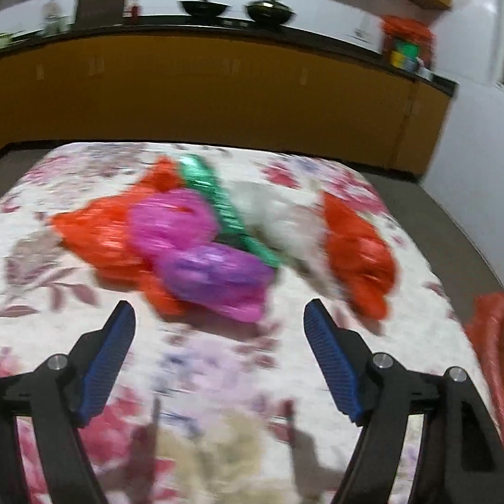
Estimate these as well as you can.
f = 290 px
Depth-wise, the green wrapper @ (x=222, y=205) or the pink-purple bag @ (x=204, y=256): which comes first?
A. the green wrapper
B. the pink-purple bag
B. the pink-purple bag
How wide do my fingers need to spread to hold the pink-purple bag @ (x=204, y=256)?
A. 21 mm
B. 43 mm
B. 43 mm
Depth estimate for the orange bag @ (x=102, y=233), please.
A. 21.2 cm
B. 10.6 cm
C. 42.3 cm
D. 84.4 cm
A. 21.2 cm
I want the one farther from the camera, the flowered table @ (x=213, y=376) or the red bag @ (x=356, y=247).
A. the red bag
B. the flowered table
A. the red bag
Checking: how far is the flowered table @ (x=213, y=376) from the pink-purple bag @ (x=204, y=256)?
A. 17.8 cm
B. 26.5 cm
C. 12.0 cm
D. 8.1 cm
D. 8.1 cm
